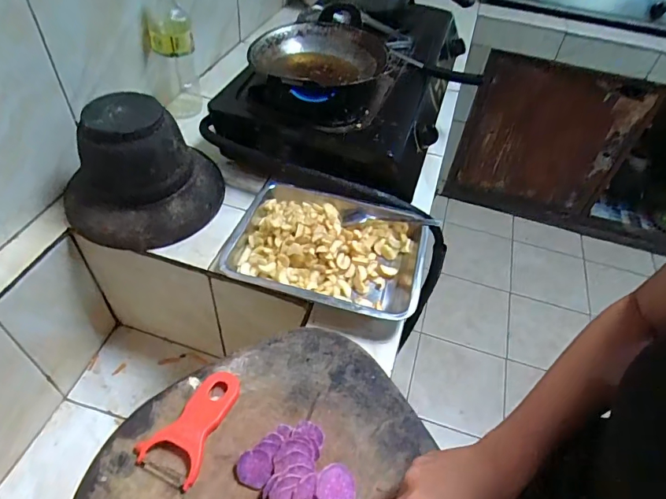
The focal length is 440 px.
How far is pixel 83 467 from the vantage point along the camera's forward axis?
71.9 centimetres

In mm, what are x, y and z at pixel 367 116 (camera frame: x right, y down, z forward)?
(60, -233, 766)

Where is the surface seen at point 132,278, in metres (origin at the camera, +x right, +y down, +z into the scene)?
(-0.331, 0.047, 0.724)

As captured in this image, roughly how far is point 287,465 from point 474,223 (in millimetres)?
1622

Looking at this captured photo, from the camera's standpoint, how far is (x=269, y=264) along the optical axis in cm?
62.3

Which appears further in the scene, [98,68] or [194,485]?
[98,68]

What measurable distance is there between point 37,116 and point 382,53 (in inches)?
22.09

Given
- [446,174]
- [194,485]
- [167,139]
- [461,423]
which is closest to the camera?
[194,485]

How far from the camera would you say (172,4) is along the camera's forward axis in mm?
757

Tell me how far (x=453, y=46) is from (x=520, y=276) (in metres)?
0.978

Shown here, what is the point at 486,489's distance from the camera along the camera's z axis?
13.82 inches

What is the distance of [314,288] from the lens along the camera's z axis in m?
0.620

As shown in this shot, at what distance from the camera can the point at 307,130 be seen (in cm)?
71.8

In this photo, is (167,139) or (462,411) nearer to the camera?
(167,139)

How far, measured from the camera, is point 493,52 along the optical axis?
1535 millimetres

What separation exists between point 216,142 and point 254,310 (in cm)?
31.1

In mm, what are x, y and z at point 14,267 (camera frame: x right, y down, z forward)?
(-456, 25, 629)

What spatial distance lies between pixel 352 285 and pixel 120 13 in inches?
23.18

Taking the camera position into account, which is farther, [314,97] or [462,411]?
[462,411]

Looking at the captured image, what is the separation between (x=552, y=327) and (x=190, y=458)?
1467 mm

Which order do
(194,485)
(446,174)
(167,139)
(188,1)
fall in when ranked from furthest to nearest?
1. (446,174)
2. (188,1)
3. (167,139)
4. (194,485)

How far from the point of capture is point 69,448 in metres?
0.735

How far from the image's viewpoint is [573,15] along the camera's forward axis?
4.699 feet
